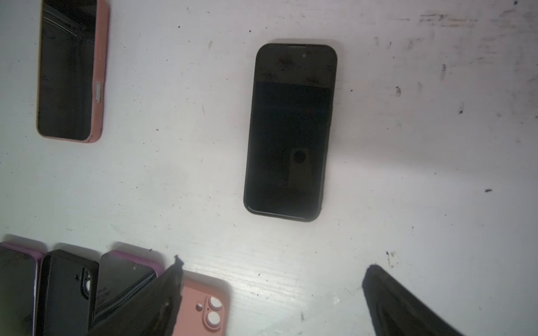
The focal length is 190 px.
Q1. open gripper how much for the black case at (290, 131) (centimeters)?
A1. That'd be about 7.6 centimeters.

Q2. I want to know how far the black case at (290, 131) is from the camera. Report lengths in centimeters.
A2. Roughly 17.9 centimeters.

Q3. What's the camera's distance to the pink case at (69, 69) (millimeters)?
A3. 203 millimeters.

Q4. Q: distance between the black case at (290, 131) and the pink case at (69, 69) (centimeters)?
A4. That's roughly 24.6 centimeters.

